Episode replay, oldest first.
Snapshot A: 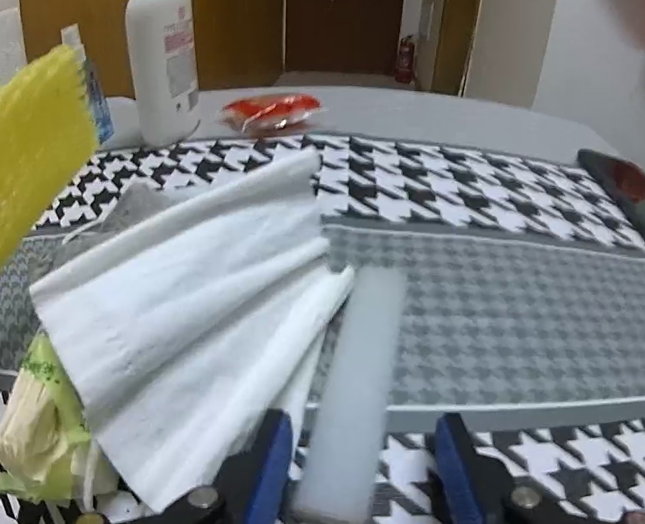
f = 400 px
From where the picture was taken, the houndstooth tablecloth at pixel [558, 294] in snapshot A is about 17.4 centimeters away.
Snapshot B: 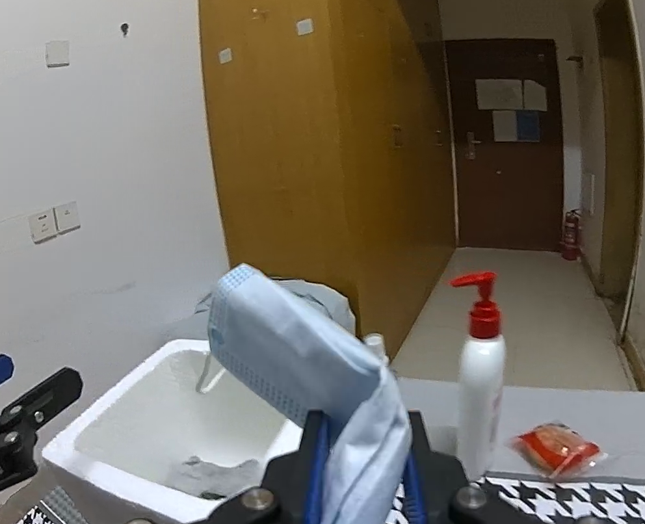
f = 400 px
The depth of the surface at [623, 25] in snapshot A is 81.4 centimeters.
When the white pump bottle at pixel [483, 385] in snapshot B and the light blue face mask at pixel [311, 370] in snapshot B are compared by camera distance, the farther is the white pump bottle.
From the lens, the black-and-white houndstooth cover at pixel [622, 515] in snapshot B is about 22.3 centimeters away.
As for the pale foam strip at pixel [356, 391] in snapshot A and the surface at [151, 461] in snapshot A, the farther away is the pale foam strip at pixel [356, 391] in snapshot A.
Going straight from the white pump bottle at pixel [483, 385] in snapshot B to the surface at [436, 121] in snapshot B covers 296.0 centimeters.
